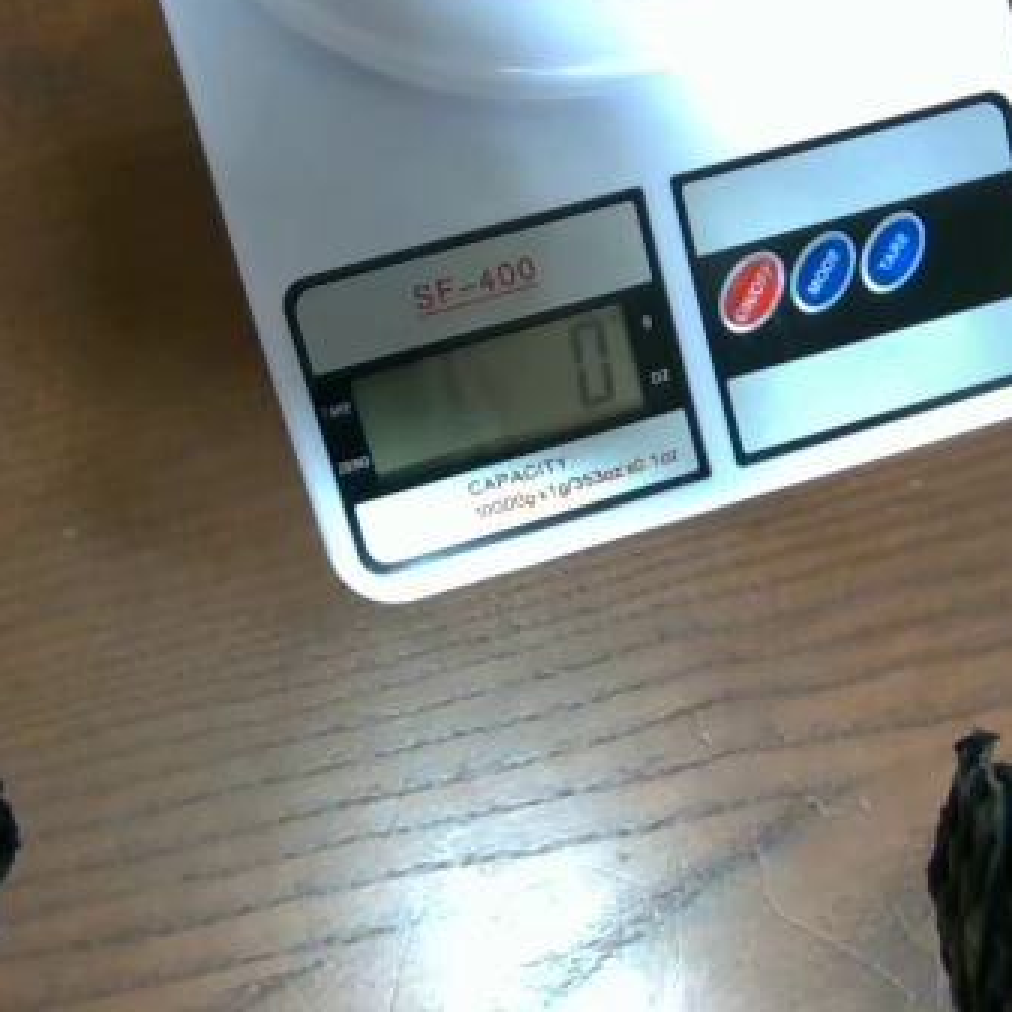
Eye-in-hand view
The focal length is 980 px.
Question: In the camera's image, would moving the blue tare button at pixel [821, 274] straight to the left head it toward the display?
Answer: Yes

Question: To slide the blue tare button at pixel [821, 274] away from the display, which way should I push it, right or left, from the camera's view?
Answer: Right

